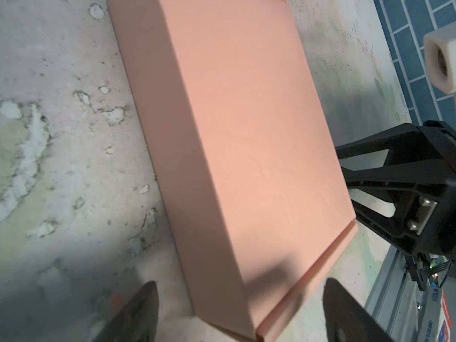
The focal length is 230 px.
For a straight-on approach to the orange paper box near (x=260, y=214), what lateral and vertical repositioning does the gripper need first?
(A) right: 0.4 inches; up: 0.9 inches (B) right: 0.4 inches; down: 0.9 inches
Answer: (A)
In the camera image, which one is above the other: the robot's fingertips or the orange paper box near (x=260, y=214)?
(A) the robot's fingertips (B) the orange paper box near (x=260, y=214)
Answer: (B)
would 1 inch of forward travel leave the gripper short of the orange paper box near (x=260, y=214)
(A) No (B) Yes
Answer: (A)
